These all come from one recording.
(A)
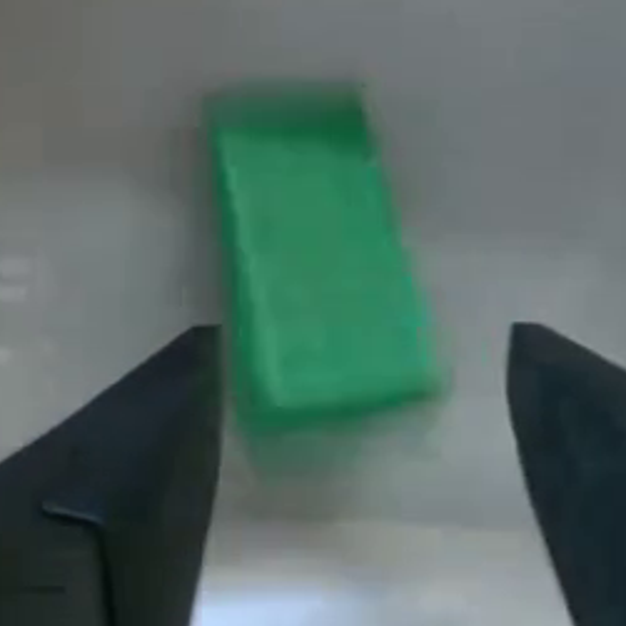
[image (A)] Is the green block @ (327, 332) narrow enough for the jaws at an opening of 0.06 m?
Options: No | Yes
Yes
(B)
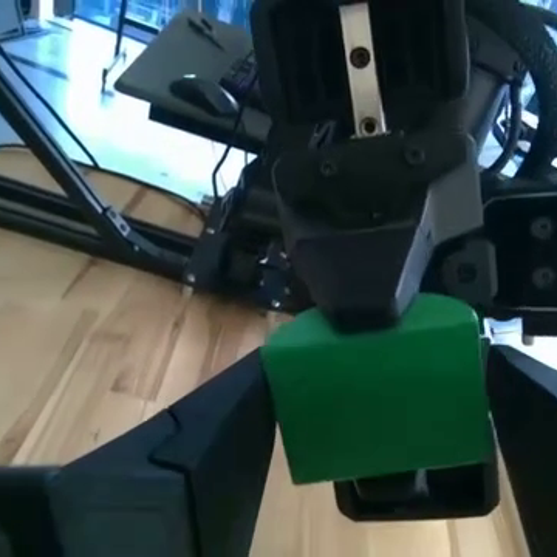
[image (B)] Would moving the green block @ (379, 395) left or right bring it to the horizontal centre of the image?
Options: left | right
left
